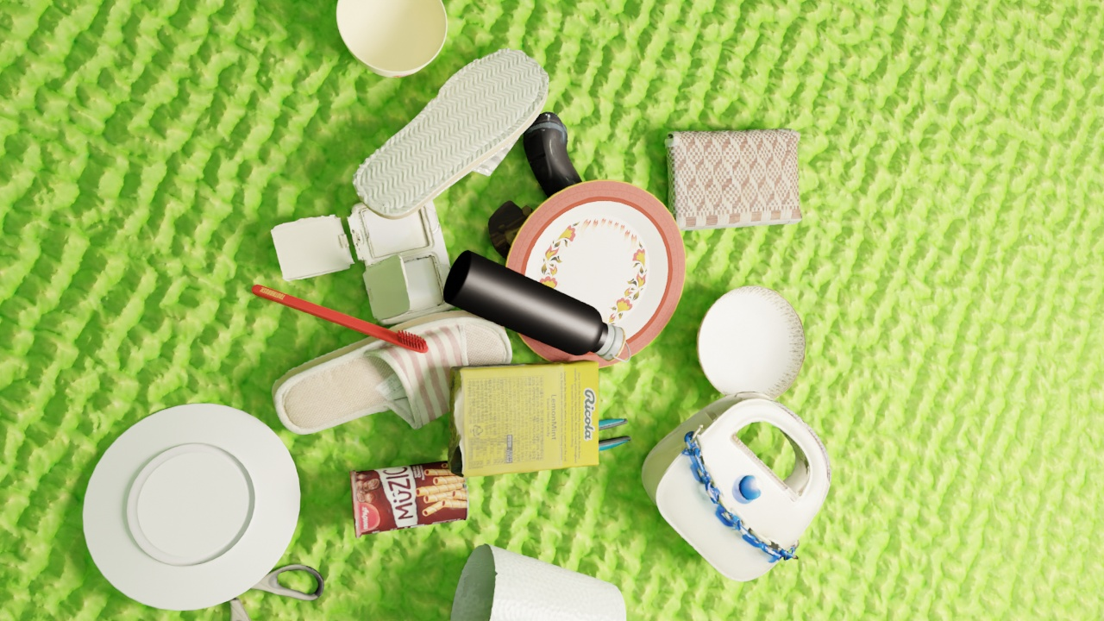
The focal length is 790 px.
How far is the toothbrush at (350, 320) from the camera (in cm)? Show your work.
Edge pixels: (250, 288), (428, 347)
Physical size parallel to the image plane ≈ 19.8 cm
Apparent size = √((428 − 250)² + (347 − 288)²) = 188 px
Distance from the camera = focal length × physical size / apparent size = 790 × 19.8 / 188 = 83.2 cm
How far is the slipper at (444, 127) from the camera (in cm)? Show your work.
Edge pixels: (376, 214), (535, 60)
Physical size parallel to the image plane ≈ 25.1 cm
Apparent size = √((535 − 376)² + (214 − 60)²) = 221 px
Distance from the camera = focal length × physical size / apparent size = 790 × 25.1 / 221 = 89.7 cm
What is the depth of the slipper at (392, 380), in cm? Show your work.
Edge pixels: (283, 425), (508, 335)
Physical size parallel to the image plane ≈ 26.4 cm
Apparent size = √((508 − 283)² + (425 − 335)²) = 242 px
Distance from the camera = focal length × physical size / apparent size = 790 × 26.4 / 242 = 86.2 cm
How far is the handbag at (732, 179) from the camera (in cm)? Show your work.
Edge pixels: (668, 179), (798, 179)
Physical size parallel to the image plane ≈ 16.6 cm
Apparent size = 798 − 668 = 130 px
Distance from the camera = focal length × physical size / apparent size = 790 × 16.6 / 130 = 100.9 cm
